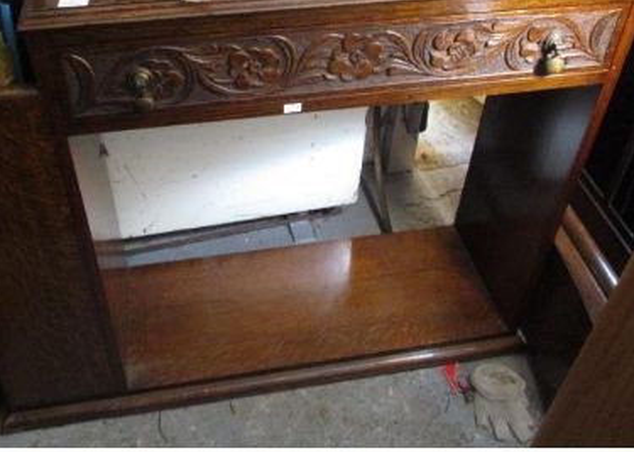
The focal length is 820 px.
Query: How big is the carved drawer front along its longest side? Tell me briefly.
Result: Maybe 0.757 m.
